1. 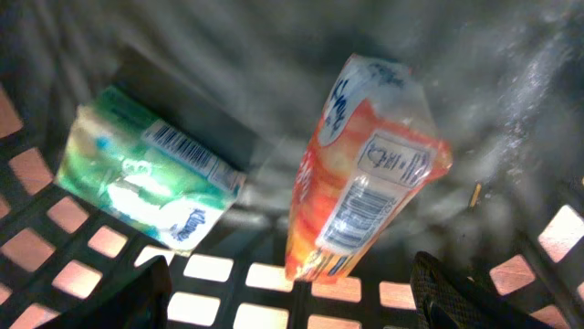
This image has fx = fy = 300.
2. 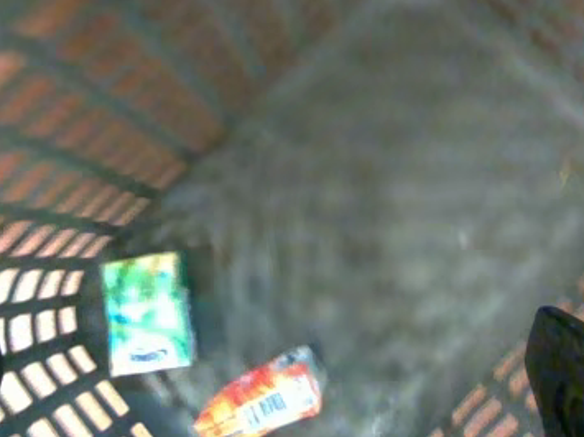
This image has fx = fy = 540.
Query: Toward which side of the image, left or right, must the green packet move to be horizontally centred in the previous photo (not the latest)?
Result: Right
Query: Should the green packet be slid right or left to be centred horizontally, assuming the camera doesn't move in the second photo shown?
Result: Right
